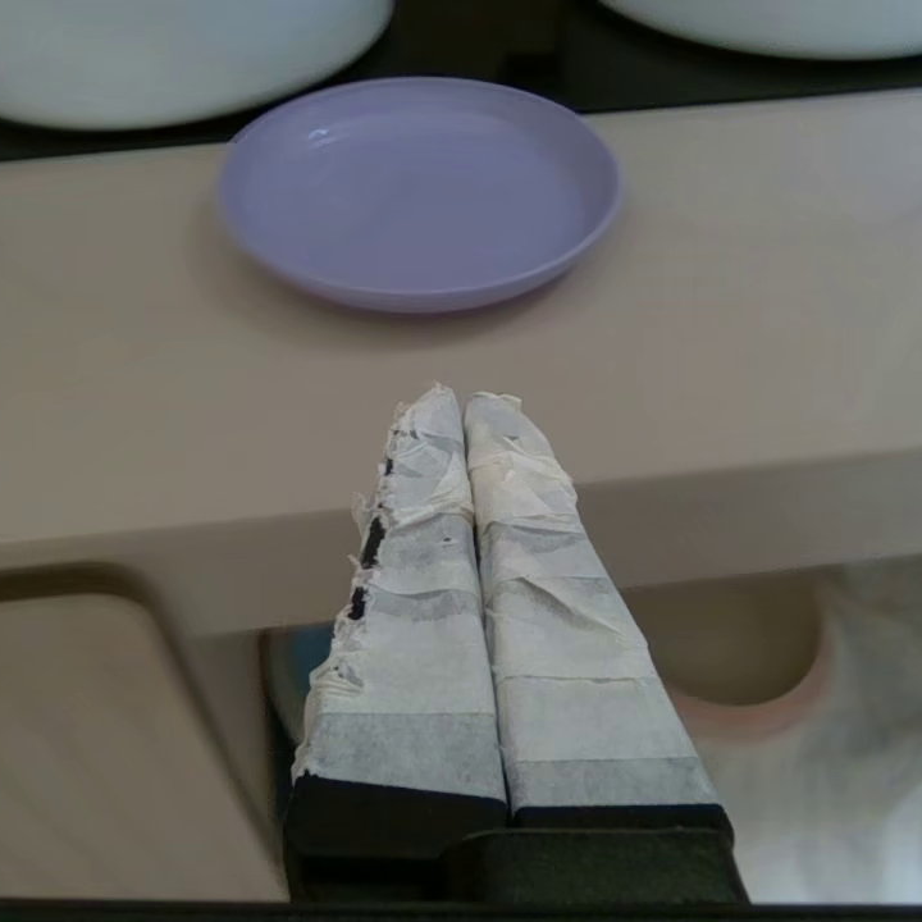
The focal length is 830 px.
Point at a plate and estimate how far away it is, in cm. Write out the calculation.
Location: (421, 190)
Endpoints: (217, 196), (622, 196)
Span in the image = 622 - 217 = 405 px
Real span ~ 19.8 cm
Depth = focal length * real span / span in the image = 830 * 19.8 / 405 = 40.6 cm
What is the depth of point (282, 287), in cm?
39.7
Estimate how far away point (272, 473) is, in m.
0.322
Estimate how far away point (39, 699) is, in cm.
38.5
